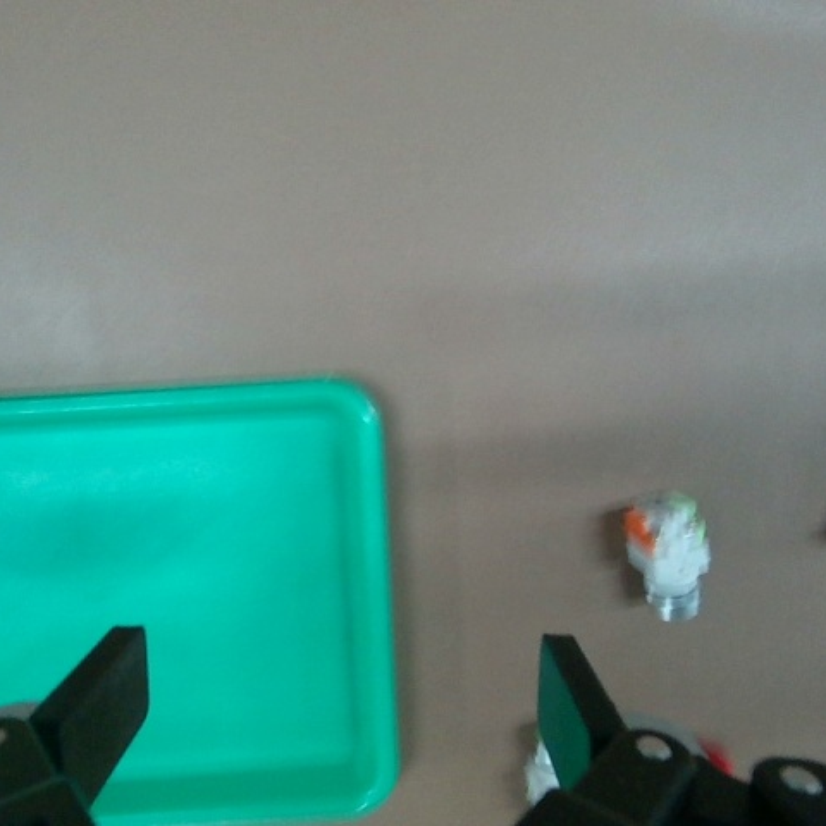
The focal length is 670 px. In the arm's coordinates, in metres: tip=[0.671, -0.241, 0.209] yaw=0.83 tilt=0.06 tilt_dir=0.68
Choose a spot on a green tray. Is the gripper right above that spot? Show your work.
Green tray: pixel (4, 529)
Where the gripper would land: (344, 498)
Error right in the picture ≈ -0.188 m
Error up in the picture ≈ -0.014 m
Picture right, in the arm's axes = (cos(yaw), sin(yaw)) = (cos(0.83), sin(0.83)) = (0.675, 0.738)
Picture up, in the arm's axes = (-sin(yaw), cos(yaw)) = (-0.738, 0.675)
Move = error right · picture right + error up · picture up = -0.188 · (0.675, 0.738) + (-0.014) · (-0.738, 0.675) = (-0.117, -0.148) m
Goal = tip + move = (0.671, -0.241) + (-0.117, -0.148) = (0.554, -0.389) m
Length of the move = √((-0.117)² + (-0.148)²) = 0.189 m
Lined up (within 0.02 m)? 0.189 ≥ 0.02, so no
